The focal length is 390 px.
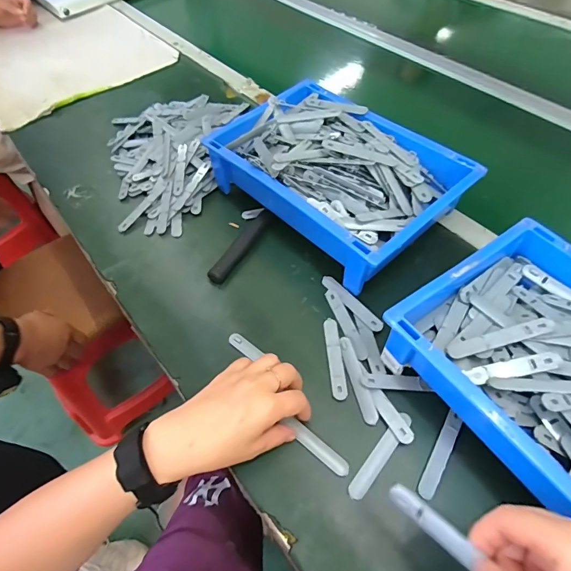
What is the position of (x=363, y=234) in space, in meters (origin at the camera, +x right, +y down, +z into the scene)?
(0.090, -0.060, 0.457)

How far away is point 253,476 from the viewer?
365 millimetres

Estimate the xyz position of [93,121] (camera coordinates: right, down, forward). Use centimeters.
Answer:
(-35.5, -30.3, 68.7)

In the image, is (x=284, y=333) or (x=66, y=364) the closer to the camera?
(x=284, y=333)

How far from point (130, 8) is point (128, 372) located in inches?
38.88

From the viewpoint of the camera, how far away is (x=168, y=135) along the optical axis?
2.018 ft

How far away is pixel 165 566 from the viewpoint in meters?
0.48

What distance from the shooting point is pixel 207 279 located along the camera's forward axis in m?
0.50

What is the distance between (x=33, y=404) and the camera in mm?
1110

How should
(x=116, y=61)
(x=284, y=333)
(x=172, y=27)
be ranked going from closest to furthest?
1. (x=284, y=333)
2. (x=116, y=61)
3. (x=172, y=27)

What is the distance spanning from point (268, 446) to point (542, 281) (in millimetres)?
328

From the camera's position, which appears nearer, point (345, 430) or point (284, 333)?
point (345, 430)

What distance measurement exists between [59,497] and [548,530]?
0.34m

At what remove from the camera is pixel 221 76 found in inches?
29.78

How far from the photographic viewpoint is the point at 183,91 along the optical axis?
75.7 cm

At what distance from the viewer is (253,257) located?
0.52 metres

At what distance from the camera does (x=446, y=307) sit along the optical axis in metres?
0.42

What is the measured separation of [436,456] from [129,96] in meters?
0.80

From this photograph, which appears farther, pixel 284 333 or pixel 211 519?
pixel 211 519

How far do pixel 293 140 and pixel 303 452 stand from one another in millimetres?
403

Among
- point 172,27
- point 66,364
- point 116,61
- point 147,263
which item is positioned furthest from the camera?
point 172,27

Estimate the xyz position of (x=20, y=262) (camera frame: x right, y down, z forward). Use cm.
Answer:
(-58.8, -5.1, 82.1)

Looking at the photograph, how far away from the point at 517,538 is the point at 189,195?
511 millimetres
